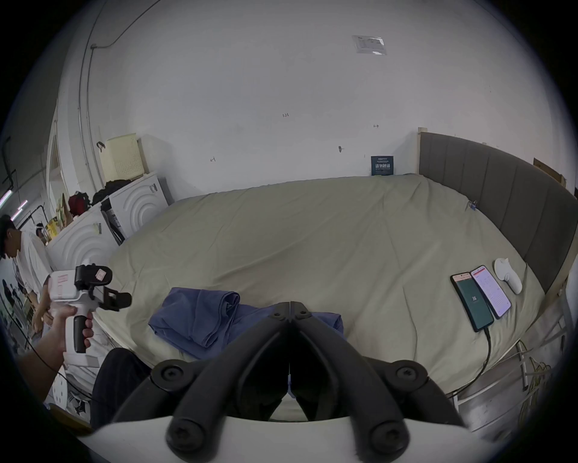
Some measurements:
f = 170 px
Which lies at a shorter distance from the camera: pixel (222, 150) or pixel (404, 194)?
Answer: Pixel (404, 194)
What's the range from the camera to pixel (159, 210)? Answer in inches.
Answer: ~49.8 inches
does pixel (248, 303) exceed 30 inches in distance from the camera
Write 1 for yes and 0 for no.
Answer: 0
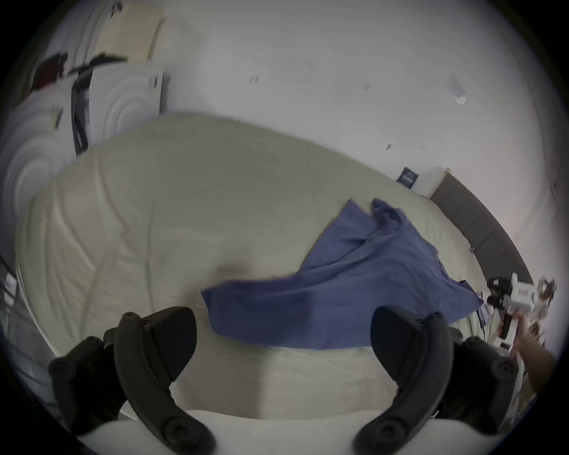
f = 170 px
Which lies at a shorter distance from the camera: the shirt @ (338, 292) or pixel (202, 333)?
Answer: Pixel (202, 333)
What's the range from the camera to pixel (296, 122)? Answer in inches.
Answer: ~35.8 inches
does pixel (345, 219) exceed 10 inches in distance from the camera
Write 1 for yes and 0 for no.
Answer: 1
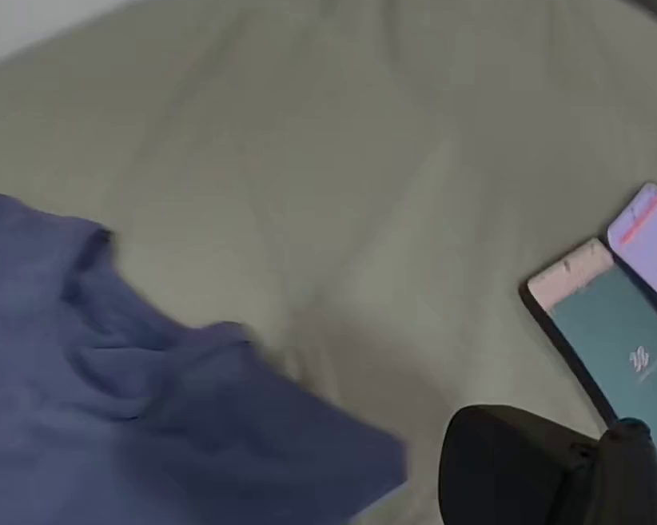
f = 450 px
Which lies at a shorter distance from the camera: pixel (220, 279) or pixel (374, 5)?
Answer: Pixel (220, 279)
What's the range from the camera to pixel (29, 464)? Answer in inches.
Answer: ~8.4 inches
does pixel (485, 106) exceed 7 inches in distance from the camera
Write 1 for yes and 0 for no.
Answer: 1
